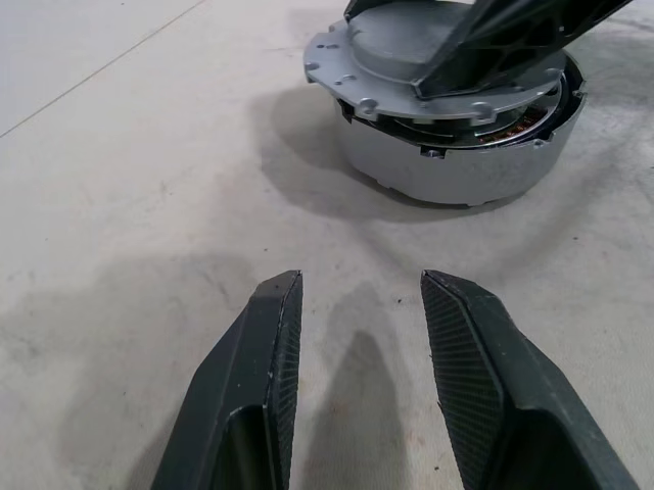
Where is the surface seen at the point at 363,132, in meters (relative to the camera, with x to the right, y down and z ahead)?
(0.012, -0.040, 0.138)

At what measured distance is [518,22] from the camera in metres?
0.102

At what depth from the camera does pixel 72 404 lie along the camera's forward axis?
0.112 meters

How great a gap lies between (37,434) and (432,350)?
0.358 ft

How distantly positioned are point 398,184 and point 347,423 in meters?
0.084

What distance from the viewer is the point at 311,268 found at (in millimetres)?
139

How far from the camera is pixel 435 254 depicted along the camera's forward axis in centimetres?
13.9

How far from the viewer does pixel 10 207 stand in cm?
16.8

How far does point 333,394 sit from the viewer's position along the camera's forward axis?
109mm

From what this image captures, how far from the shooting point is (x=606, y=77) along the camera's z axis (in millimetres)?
197

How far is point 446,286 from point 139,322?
3.82 inches

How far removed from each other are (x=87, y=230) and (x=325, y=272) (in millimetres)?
97

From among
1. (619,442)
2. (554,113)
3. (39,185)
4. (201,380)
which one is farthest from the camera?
(39,185)

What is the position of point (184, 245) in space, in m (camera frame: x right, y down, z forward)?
(-0.053, -0.001, 0.148)

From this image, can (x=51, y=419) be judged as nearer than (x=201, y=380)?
No

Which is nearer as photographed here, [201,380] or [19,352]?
[201,380]

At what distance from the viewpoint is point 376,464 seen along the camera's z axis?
0.098m

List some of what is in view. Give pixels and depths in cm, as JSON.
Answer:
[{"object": "motor housing", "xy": [460, 174], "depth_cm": 13.2}]
